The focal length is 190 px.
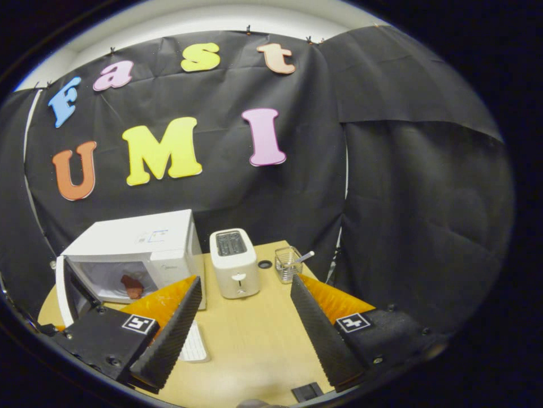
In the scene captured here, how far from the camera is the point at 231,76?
654 millimetres

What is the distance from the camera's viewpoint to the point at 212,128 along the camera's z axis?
70.8cm

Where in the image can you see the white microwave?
(141, 240)

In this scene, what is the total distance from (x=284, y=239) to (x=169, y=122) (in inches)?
34.14

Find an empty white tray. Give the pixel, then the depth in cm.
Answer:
(194, 343), 28.0 cm

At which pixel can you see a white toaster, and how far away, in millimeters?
[235,264], 434 millimeters

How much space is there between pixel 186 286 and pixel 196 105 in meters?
0.836

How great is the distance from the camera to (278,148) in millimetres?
803

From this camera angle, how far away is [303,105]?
2.594ft

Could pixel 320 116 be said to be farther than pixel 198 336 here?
Yes

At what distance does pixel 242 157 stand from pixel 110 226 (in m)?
0.637

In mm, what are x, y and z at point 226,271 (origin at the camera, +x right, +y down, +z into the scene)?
(-111, 199, 427)

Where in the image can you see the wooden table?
(260, 334)

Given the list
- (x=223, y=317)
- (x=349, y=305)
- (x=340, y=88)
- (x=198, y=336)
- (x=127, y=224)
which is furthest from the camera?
(x=340, y=88)

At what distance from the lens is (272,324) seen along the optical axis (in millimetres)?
376

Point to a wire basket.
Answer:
[291,264]

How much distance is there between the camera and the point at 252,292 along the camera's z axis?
0.476m

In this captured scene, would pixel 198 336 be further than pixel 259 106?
No

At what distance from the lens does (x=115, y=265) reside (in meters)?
0.437

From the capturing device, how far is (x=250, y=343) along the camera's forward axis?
12.22 inches

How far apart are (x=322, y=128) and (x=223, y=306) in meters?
0.971

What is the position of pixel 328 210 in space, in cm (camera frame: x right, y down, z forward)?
(32.7, 4.0, 98.7)
